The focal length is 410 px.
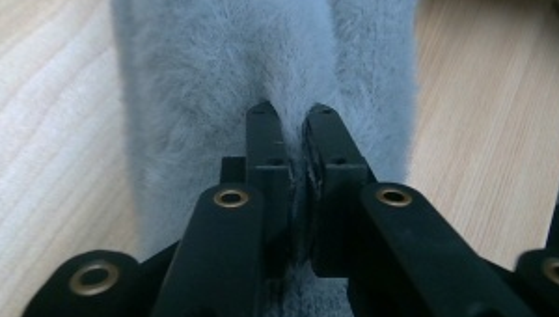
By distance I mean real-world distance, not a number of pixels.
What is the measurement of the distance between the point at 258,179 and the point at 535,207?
0.19m

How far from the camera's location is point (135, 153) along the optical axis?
163 millimetres

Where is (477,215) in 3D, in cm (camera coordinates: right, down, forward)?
(9.8, 2.8, 20.6)

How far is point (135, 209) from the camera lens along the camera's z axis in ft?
0.51

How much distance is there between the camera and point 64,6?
0.17 metres

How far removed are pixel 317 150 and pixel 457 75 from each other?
176 millimetres

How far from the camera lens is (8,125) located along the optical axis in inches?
5.96

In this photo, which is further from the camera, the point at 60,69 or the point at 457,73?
the point at 457,73

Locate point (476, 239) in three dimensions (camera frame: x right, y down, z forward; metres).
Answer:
(0.095, 0.039, 0.201)

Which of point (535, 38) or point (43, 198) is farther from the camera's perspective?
point (535, 38)

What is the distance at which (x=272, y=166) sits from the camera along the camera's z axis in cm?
8.5

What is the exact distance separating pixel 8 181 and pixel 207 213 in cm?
11.4

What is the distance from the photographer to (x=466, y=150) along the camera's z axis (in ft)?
0.71

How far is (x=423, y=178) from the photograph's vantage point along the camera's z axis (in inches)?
7.99

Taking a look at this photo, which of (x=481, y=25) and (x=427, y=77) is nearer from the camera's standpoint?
(x=427, y=77)

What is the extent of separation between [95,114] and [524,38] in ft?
0.86

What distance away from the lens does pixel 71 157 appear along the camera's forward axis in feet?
0.51

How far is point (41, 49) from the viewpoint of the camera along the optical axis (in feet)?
0.54

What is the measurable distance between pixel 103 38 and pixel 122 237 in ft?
0.29

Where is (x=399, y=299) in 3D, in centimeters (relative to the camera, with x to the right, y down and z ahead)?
(1.7, 2.0, 6.0)

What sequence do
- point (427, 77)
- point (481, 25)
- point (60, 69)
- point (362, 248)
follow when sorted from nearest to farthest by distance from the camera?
1. point (362, 248)
2. point (60, 69)
3. point (427, 77)
4. point (481, 25)

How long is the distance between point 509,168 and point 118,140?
0.20 m

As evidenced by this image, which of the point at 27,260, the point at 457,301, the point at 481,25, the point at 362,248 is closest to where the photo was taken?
the point at 457,301
